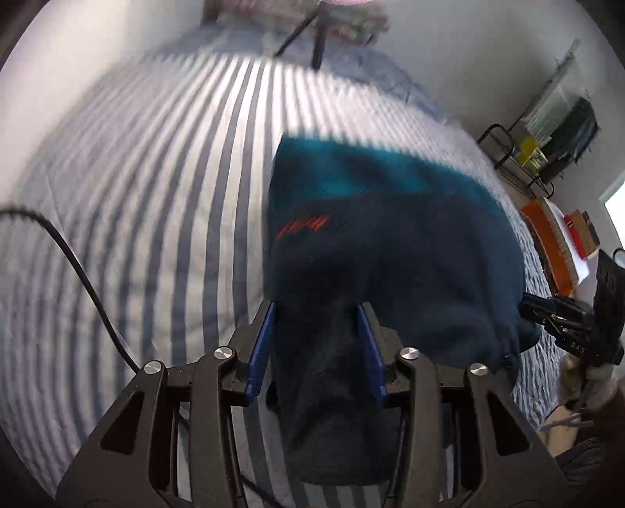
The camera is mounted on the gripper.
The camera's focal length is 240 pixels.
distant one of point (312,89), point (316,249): Point (312,89)
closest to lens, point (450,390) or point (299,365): Point (450,390)
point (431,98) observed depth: 77.5 centimeters
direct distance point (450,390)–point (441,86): 203.6 centimeters
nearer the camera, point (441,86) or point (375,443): Point (375,443)
